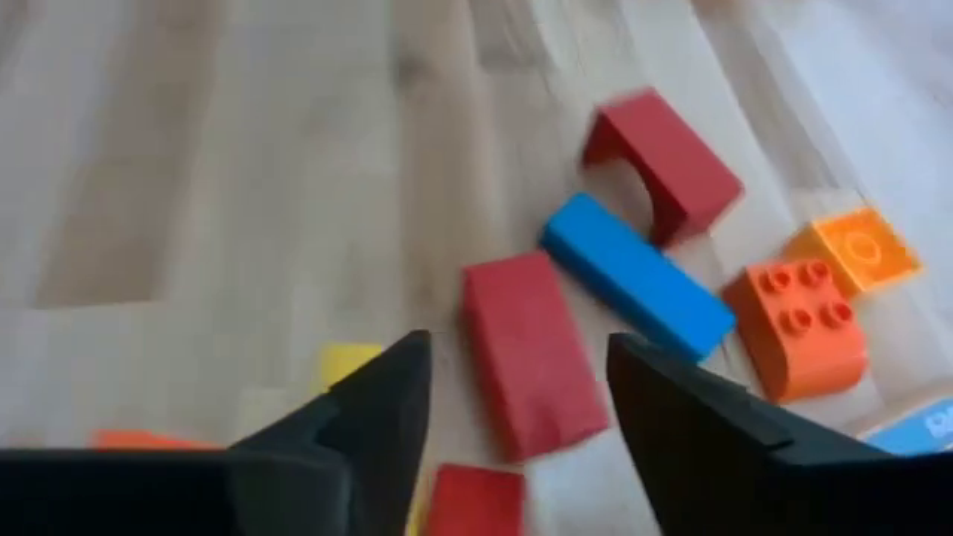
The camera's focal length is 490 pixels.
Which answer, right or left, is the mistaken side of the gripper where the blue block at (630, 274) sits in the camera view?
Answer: Left.
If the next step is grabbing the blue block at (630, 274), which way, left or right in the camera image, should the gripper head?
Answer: Right.
